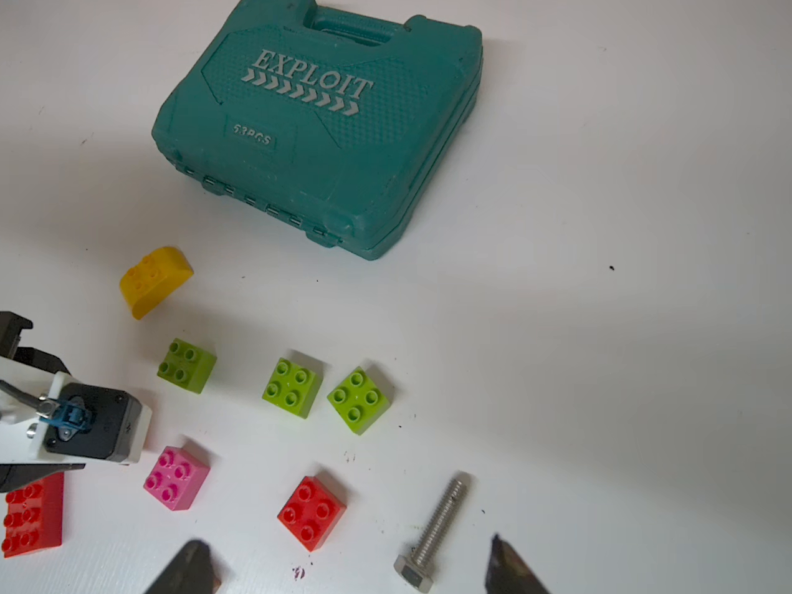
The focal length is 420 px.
Suppose the pink brick near (x=177, y=475) gets packed so it sits right over the red square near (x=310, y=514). In the photo, does the pink brick near (x=177, y=475) move left or right?
1) left
2) right
2
Would the pink brick near (x=177, y=475) be on the left or right hand side of a person looking over the camera's shoulder?
1) right
2) left
2
